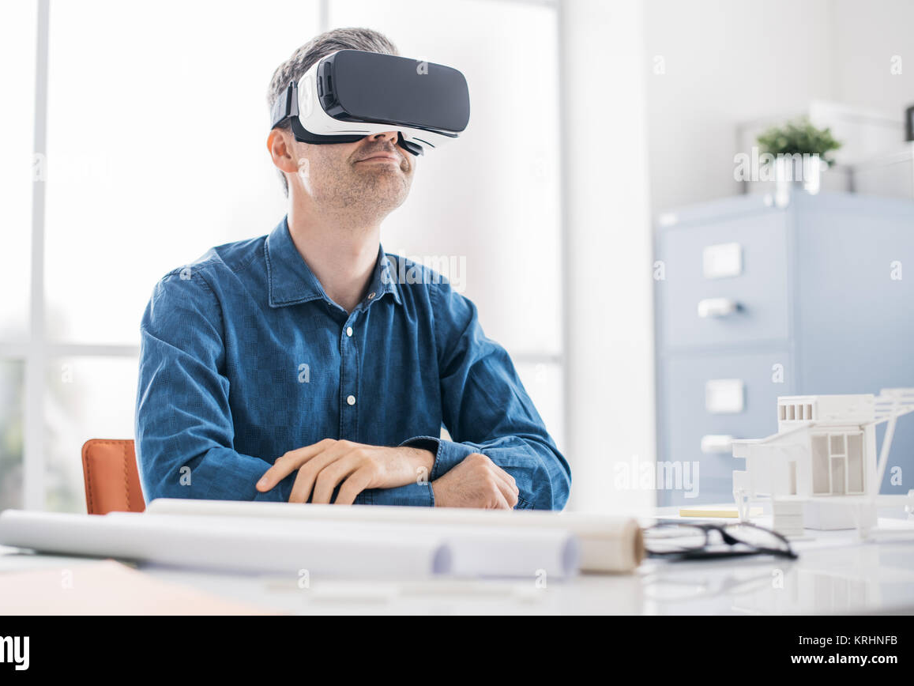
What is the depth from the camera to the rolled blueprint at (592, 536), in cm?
67.5
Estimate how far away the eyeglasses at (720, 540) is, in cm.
78.8
